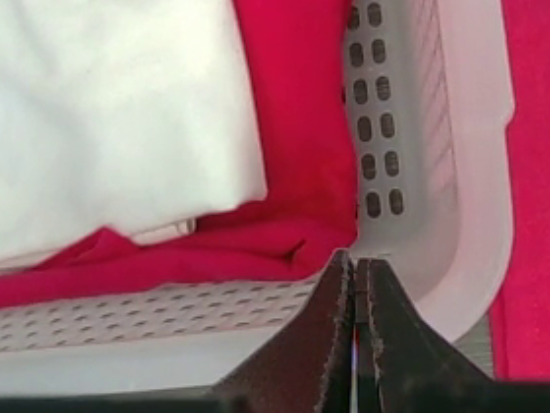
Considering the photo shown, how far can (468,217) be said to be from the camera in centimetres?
20.3

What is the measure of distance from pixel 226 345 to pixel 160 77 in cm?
10.4

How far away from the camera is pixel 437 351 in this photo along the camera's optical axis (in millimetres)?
95

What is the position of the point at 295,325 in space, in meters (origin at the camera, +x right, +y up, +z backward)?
(0.003, -0.016, -0.108)

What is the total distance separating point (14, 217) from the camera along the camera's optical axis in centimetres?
31.5

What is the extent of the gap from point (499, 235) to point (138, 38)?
0.490 feet

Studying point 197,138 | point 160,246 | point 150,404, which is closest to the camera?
point 150,404

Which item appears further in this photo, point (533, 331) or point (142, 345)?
point (533, 331)

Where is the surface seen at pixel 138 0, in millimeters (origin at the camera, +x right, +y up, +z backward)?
(-48, 73, -280)

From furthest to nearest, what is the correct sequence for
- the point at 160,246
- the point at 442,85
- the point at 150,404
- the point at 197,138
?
the point at 160,246 → the point at 197,138 → the point at 442,85 → the point at 150,404

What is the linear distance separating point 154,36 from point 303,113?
0.195 feet

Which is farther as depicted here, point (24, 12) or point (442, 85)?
point (24, 12)

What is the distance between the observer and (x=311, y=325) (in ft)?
0.353

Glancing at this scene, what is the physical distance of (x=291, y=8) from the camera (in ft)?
0.924

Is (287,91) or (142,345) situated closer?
(142,345)

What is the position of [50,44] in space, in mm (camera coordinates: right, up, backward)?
(-81, 59, -290)

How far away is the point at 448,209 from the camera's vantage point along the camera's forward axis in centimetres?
21.8

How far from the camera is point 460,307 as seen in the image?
0.202 m

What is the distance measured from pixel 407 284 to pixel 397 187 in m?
0.089

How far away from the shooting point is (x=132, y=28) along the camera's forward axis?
11.02 inches

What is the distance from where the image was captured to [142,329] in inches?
9.93

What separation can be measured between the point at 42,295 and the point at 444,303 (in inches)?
6.82

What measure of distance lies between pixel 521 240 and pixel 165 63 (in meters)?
0.149
